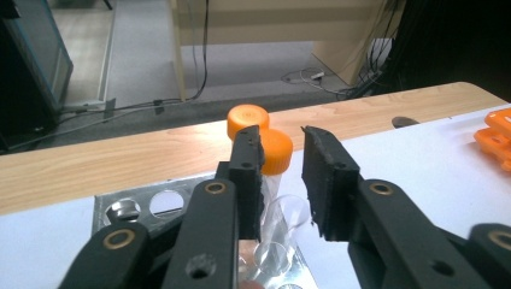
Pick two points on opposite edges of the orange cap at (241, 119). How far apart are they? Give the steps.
True span ≈ 1.9 cm
Edges: (228, 124), (266, 112)
Span in pixels = √((266 - 228)² + (124 - 112)²) = 40 px
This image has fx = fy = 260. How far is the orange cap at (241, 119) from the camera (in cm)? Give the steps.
Distance from the camera = focal length · true span / span in pixels = 260 · 1.9 / 40 = 12.3 cm
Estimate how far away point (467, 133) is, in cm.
35.6
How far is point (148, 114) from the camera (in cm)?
144.7
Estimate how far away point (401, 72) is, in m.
1.316
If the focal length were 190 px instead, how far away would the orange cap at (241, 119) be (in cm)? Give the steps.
Distance from the camera = focal length · true span / span in pixels = 190 · 1.9 / 40 = 9.0 cm
